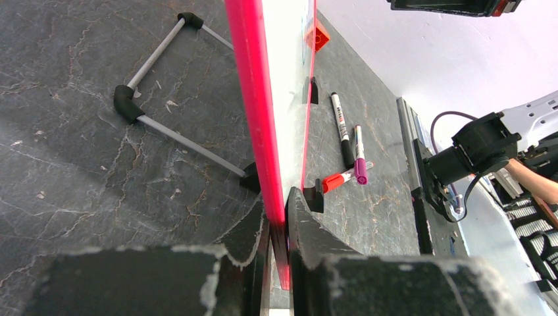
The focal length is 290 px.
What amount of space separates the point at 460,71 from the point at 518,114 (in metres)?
0.315

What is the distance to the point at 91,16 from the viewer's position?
0.202 metres

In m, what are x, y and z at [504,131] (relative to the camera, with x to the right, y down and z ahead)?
(0.363, -0.046, 0.464)

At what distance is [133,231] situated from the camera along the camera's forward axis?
14.9cm

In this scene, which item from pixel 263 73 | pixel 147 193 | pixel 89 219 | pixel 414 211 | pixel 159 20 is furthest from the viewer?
pixel 414 211

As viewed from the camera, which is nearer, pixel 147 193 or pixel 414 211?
pixel 147 193

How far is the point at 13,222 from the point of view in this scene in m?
0.119

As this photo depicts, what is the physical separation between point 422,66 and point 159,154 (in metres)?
0.746

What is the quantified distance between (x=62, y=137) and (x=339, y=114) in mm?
320

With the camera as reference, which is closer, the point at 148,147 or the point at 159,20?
the point at 148,147

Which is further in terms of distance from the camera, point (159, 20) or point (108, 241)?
point (159, 20)

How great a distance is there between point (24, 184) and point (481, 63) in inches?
34.43

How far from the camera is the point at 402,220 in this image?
38.2 centimetres

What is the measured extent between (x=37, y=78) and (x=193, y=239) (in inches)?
4.90

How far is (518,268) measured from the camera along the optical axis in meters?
0.684

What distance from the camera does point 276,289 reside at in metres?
0.187

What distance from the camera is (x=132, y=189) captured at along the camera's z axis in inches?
6.30

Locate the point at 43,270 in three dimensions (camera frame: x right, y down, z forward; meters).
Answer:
(-0.099, 0.045, 0.116)

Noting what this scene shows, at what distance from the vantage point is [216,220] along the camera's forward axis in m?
0.186

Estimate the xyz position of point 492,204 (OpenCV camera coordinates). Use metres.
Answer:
(0.655, 0.141, 0.885)

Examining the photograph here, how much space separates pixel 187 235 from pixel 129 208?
0.115 feet

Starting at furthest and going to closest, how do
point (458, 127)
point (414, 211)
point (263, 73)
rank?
1. point (458, 127)
2. point (414, 211)
3. point (263, 73)

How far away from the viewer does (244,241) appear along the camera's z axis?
0.084 m
